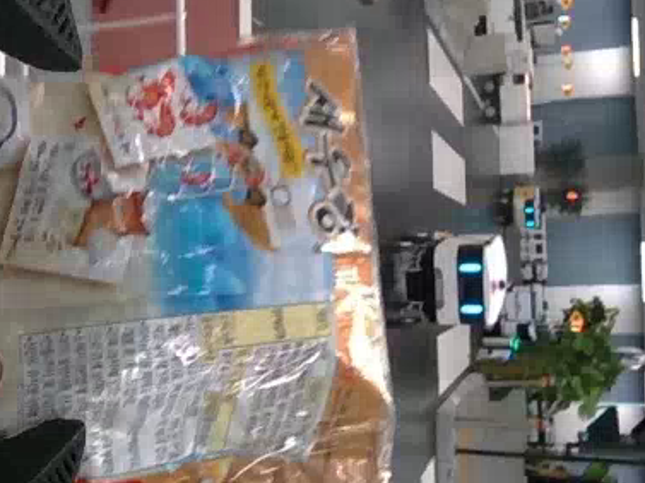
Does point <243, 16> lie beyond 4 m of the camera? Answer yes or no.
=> No
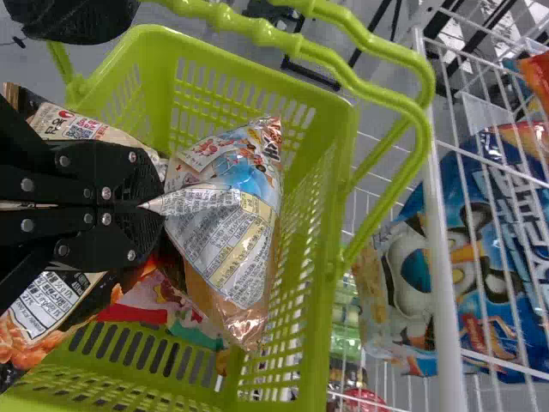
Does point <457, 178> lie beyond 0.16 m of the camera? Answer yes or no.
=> Yes
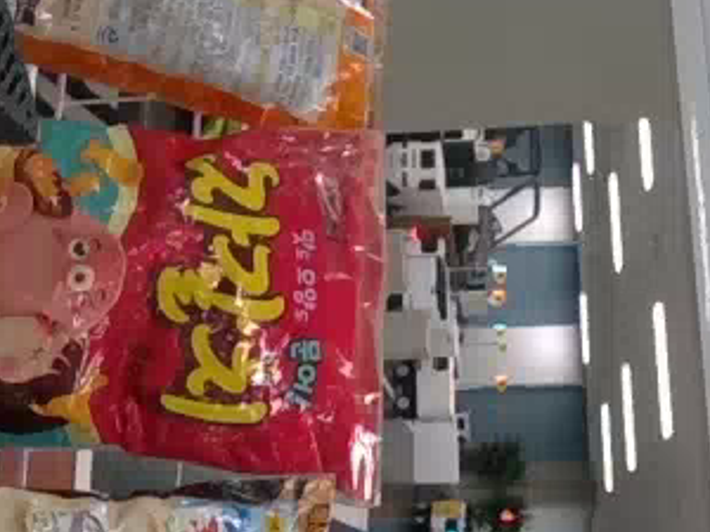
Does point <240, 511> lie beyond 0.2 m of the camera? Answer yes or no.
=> Yes
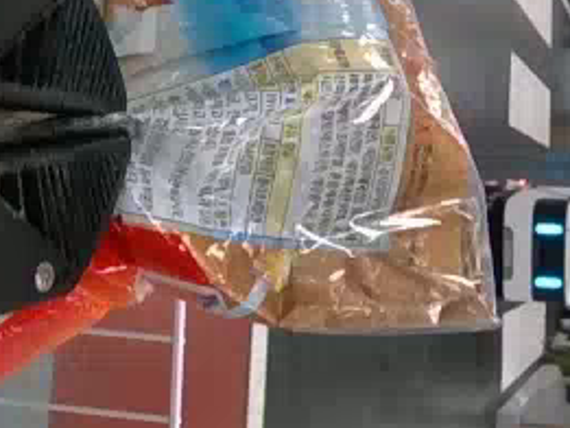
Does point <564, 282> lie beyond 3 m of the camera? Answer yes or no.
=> Yes
